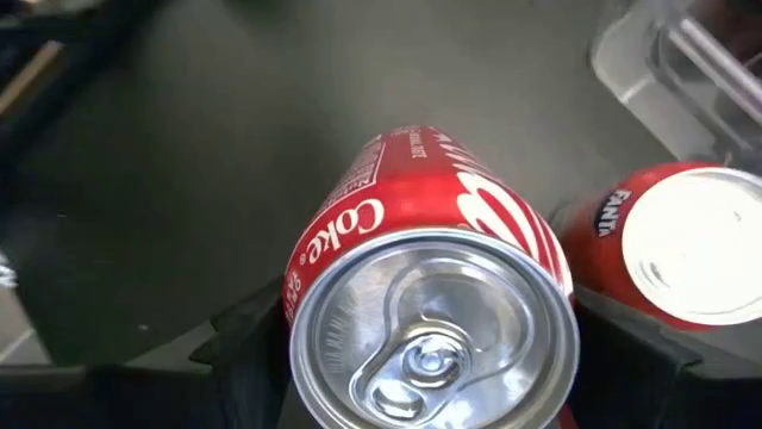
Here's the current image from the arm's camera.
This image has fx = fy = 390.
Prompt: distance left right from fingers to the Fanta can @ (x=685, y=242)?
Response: My estimate is 9.7 cm to the right.

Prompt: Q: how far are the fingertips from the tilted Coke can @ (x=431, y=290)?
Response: 3.9 cm from the fingertips.

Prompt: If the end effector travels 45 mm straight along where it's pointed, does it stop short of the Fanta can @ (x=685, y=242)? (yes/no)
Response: no

